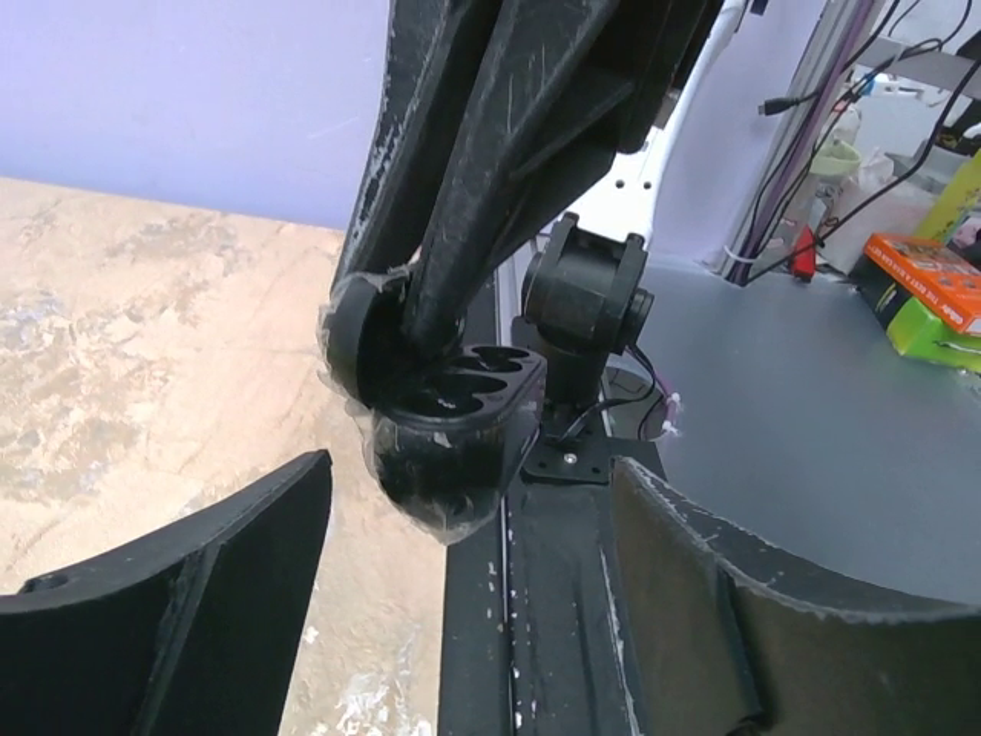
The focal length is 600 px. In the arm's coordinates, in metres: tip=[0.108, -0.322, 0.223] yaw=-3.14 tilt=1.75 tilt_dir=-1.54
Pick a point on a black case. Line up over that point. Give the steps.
Black case: pixel (456, 402)
Going straight down, the gripper lands at: (467, 471)
Gap right in the image ≈ -0.006 m
Gap up in the image ≈ -0.022 m (measured parallel to the ground, though from here the point appears above the landing spot)
Image right, in the arm's axes = (cos(yaw), sin(yaw)) = (cos(-3.14), sin(-3.14)) = (-1.000, -0.002)
Image up, in the arm's axes = (-sin(yaw), cos(yaw)) = (0.002, -1.000)
Move = gap right · image right + gap up · image up = -0.006 · (-1.000, -0.002) + (-0.022) · (0.002, -1.000) = (0.006, 0.022) m
New position = tip + move = (0.108, -0.322) + (0.006, 0.022) = (0.114, -0.300) m
Distance to move = √(0.006² + 0.022²) = 0.023 m
Lined up before moving (within 0.02 m)? 0.023 ≥ 0.02, so no
